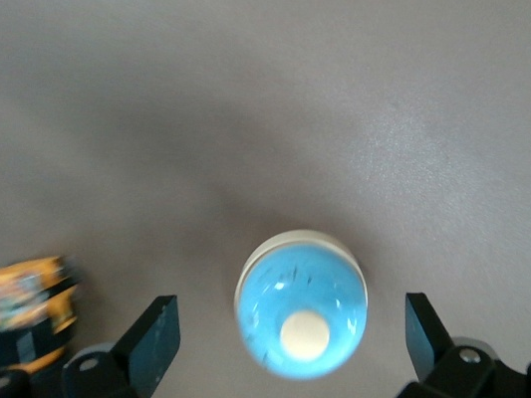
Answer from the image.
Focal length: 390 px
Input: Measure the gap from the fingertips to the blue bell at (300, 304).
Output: Close to 0.7 cm.
